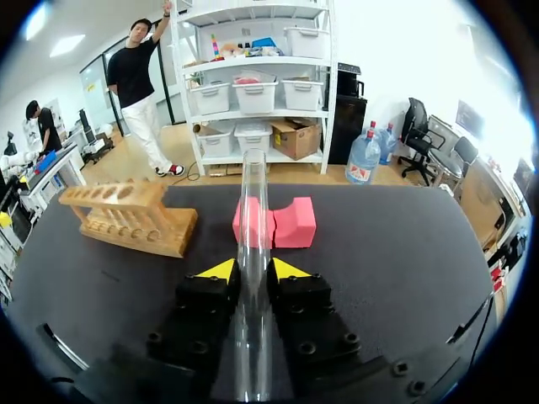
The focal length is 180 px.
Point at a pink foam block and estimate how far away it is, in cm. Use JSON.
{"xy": [295, 220], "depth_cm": 17.3}
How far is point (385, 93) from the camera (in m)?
1.294
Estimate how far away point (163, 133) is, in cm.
278.5
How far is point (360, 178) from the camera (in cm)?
135.0
